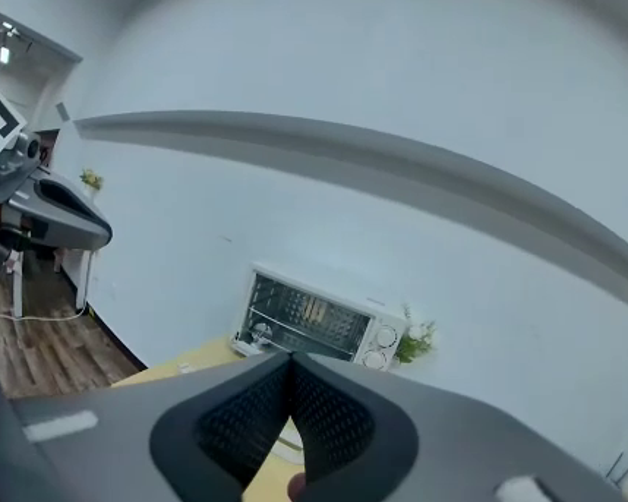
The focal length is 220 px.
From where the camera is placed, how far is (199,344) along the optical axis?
935mm

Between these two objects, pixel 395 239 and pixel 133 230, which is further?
pixel 133 230

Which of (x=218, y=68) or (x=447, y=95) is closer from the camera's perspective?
(x=447, y=95)

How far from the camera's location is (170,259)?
989 mm

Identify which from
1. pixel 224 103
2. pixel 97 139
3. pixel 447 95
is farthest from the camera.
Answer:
pixel 97 139

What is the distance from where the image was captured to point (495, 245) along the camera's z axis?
0.654 metres

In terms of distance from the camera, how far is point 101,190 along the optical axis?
1211mm

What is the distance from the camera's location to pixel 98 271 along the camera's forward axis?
119.5 centimetres

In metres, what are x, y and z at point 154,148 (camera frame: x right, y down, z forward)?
(-0.943, -0.617, 1.057)

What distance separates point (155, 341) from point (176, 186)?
2.861 ft

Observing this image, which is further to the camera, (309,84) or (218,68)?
(218,68)

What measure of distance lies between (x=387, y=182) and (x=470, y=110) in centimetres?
35.7

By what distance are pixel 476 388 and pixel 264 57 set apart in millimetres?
1509

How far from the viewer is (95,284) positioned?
3.961 feet

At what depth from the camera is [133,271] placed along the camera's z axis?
1.072m

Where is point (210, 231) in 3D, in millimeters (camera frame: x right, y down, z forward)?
(-466, -86, 928)

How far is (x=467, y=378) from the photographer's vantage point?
0.660 m

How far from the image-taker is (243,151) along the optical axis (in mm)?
893

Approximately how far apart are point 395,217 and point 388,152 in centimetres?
22.4

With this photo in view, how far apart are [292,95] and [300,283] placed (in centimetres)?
63.4

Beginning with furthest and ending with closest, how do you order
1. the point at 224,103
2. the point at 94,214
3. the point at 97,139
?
the point at 97,139 > the point at 224,103 > the point at 94,214

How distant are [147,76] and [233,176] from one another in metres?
0.994

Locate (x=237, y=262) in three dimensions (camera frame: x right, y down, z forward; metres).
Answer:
(-0.317, 0.050, 0.888)
